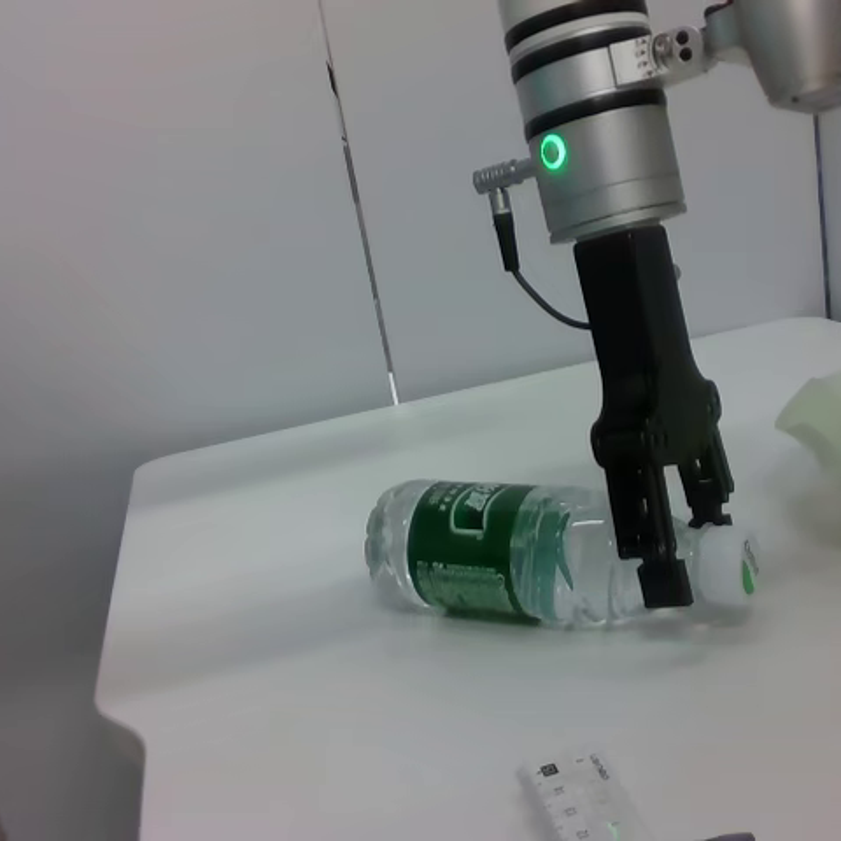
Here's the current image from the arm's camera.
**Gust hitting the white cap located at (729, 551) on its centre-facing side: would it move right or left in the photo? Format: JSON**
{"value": "right"}

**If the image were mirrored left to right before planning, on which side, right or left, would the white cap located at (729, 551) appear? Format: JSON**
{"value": "left"}

